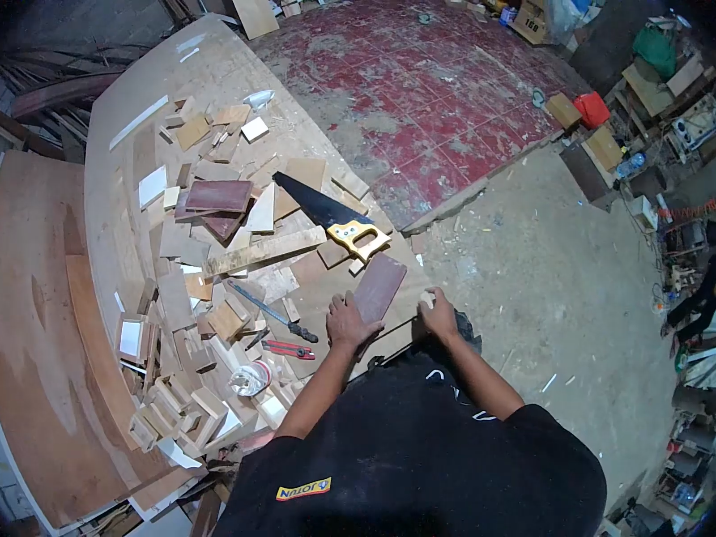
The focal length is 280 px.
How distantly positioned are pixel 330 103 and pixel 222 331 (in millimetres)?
1511

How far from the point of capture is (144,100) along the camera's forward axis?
89.9 cm

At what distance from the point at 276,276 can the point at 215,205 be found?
0.29m

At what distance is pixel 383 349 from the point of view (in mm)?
728

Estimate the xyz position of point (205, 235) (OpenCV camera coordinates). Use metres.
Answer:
(-0.492, -0.110, 0.789)

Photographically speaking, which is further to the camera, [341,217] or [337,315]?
[341,217]

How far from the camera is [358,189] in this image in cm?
79.2

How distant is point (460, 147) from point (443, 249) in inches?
25.35

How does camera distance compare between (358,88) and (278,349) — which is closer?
(278,349)

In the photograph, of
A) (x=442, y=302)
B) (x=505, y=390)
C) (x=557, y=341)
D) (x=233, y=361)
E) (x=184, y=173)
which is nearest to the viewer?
(x=505, y=390)

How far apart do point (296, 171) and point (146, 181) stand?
644mm

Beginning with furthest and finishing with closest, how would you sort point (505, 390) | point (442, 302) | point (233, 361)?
point (233, 361) > point (442, 302) > point (505, 390)

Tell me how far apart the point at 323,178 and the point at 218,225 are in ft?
1.15

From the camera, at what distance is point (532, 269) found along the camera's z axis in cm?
150.2

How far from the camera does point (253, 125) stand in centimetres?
84.3

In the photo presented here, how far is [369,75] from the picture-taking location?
5.167 ft

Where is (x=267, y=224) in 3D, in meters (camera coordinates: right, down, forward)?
(-0.266, -0.131, 0.776)

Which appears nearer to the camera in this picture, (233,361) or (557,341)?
(233,361)

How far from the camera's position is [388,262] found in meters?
0.72

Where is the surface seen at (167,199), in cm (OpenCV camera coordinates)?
(-67.1, -25.0, 78.2)

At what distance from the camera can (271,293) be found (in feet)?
2.49

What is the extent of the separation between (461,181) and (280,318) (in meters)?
1.25

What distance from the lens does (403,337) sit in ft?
2.42
